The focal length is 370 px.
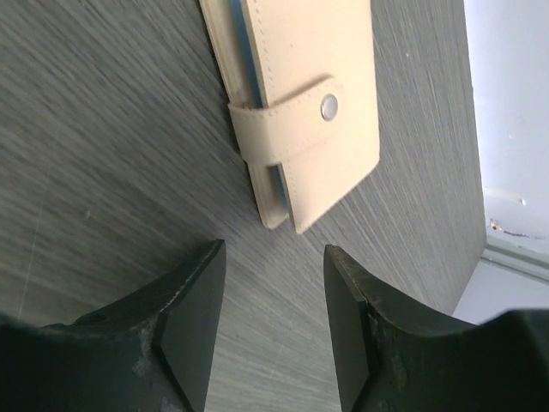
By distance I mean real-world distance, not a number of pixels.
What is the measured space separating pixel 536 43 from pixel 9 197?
321 millimetres

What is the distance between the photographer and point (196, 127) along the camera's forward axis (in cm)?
13.3

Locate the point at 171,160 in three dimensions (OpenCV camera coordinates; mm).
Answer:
(-36, -16, 130)

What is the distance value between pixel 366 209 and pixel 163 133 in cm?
15.1

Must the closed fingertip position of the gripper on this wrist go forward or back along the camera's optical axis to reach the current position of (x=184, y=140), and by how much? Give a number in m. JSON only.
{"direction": "back", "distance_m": 0.019}

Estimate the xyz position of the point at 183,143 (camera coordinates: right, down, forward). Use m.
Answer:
(-0.032, -0.022, 0.131)

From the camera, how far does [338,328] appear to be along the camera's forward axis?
0.106 metres

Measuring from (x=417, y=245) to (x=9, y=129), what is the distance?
0.303 m

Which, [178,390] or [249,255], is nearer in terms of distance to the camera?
[178,390]

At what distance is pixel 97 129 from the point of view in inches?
4.30

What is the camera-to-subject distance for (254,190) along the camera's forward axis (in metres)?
0.161

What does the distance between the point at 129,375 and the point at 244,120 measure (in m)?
0.094

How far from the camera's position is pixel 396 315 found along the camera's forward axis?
0.074 m

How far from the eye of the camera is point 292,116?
13.4 cm

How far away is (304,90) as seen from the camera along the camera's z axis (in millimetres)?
136

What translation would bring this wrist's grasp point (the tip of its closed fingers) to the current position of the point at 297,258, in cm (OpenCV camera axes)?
(1.4, 1.1, 5.1)

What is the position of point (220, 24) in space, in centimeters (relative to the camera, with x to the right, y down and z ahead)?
(-1.8, -5.9, 12.1)

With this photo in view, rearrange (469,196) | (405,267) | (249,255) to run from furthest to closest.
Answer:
(469,196) > (405,267) > (249,255)

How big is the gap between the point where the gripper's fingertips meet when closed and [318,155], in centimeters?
4.5

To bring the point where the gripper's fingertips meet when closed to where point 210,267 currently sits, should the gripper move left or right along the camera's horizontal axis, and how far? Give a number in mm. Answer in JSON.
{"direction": "left", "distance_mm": 18}

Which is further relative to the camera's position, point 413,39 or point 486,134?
point 486,134

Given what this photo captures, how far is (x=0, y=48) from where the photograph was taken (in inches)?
3.48

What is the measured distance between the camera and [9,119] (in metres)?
0.093

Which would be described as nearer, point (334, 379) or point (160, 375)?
point (160, 375)

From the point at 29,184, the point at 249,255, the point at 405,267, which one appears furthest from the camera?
the point at 405,267

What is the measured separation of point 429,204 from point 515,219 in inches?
8.25

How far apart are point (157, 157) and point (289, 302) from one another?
118 millimetres
